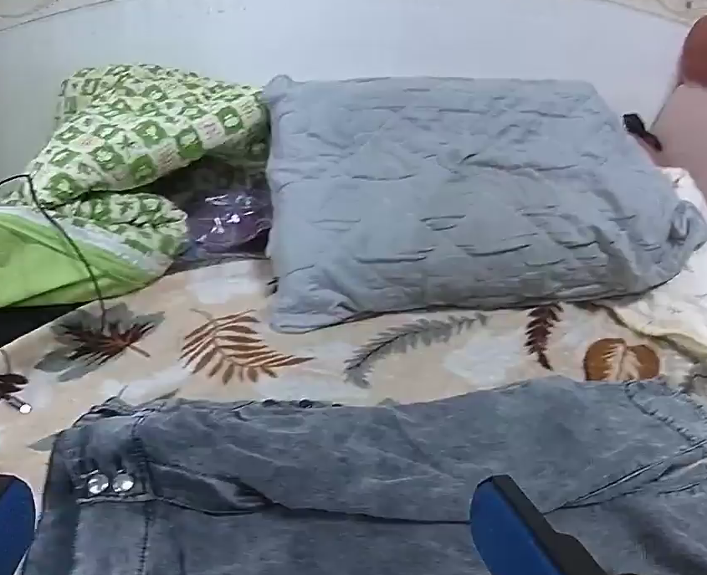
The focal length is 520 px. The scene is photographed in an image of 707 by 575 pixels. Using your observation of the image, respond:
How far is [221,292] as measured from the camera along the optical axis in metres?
0.700

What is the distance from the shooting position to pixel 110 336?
60.4 cm

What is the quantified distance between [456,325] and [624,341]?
9.80 inches

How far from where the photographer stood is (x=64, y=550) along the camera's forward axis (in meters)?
0.298

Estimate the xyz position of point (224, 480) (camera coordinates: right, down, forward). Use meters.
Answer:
(-0.093, 0.143, 0.354)

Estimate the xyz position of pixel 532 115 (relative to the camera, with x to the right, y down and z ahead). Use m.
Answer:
(0.289, -0.268, 0.744)

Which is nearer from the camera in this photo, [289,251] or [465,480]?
[465,480]

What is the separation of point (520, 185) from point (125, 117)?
1.879ft

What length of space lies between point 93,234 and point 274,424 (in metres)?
0.385

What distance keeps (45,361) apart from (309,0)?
0.819 meters

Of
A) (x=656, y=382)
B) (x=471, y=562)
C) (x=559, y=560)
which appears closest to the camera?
(x=559, y=560)

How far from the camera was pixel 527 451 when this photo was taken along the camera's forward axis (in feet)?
1.427

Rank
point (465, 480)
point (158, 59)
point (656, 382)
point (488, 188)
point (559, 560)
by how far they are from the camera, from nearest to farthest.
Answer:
point (559, 560)
point (465, 480)
point (656, 382)
point (488, 188)
point (158, 59)

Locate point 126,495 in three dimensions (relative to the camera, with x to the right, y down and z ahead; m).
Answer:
(-0.166, 0.156, 0.336)

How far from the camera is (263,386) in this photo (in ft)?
1.762

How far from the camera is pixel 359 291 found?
25.51 inches

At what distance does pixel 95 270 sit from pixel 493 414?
19.59 inches

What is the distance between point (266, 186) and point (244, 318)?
297 millimetres

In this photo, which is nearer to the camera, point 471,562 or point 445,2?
point 471,562

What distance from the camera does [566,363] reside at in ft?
1.949

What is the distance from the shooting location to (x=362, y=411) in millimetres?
437

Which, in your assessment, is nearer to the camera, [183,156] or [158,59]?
[183,156]

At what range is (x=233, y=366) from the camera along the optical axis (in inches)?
22.18
